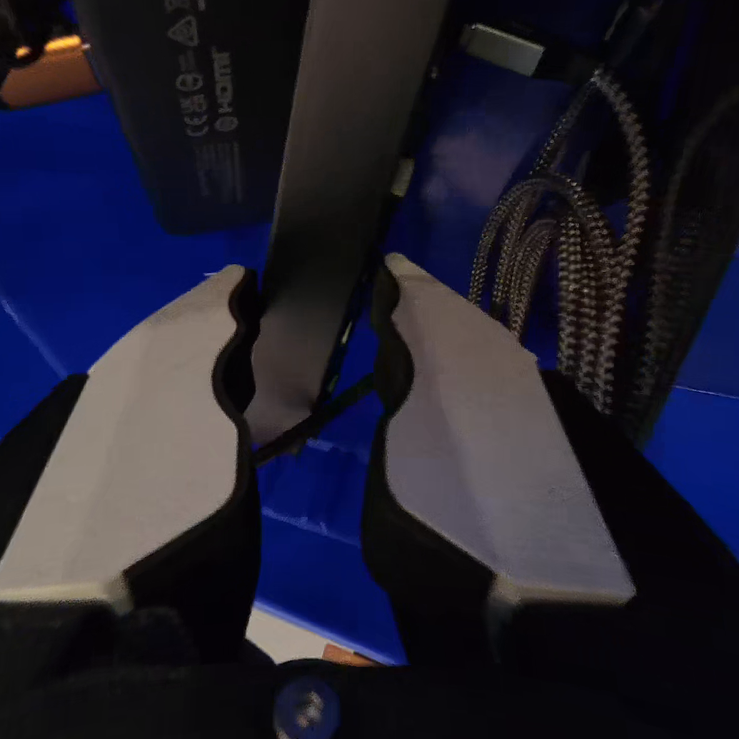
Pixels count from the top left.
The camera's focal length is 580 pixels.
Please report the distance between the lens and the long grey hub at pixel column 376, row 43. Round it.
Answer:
8 centimetres.
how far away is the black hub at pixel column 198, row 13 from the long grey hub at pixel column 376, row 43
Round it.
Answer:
3 centimetres.
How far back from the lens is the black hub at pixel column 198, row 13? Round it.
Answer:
9 centimetres.
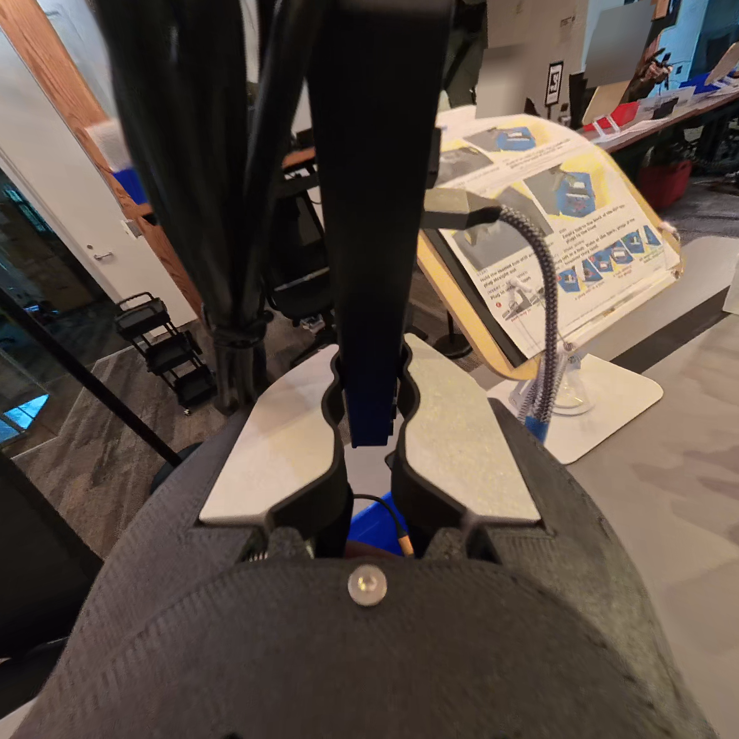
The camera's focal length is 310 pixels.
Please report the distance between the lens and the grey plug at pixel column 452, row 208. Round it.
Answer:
10 centimetres.
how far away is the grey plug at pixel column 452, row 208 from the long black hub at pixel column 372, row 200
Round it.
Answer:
5 centimetres.
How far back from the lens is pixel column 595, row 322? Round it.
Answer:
34 centimetres.
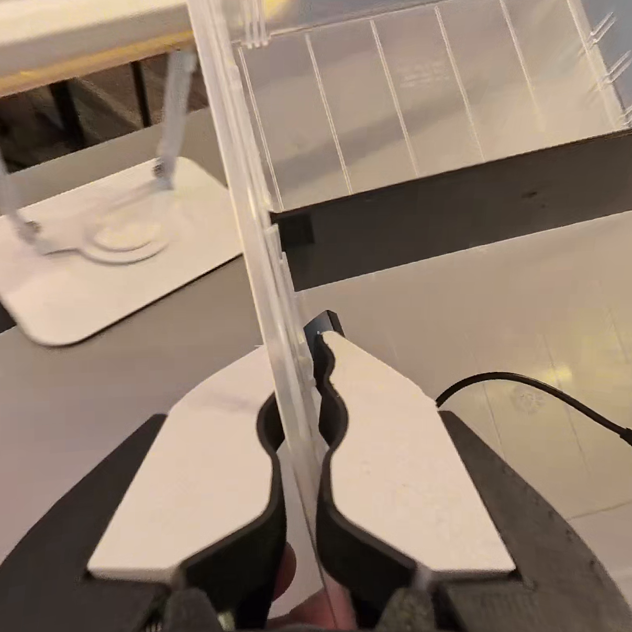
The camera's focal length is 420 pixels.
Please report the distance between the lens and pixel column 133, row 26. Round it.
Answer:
26 centimetres.
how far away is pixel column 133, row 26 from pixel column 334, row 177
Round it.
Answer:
15 centimetres.
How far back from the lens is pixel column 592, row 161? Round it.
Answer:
15 centimetres.
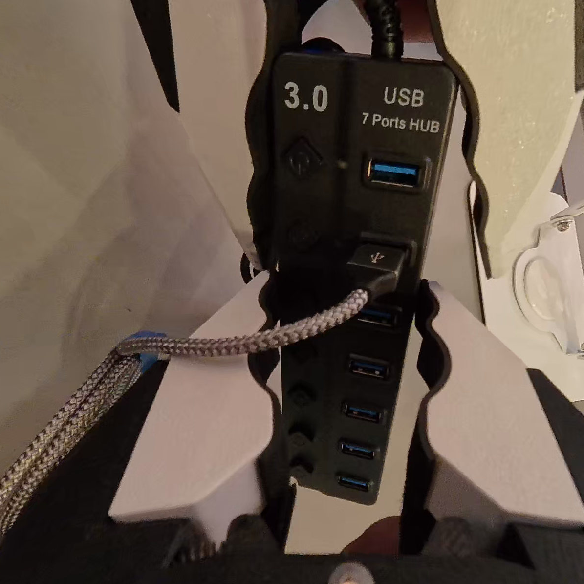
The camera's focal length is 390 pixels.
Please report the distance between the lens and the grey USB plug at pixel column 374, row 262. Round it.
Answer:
10 centimetres.
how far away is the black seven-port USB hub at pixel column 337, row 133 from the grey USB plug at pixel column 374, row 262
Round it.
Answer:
3 centimetres.
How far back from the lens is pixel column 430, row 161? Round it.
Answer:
10 centimetres.
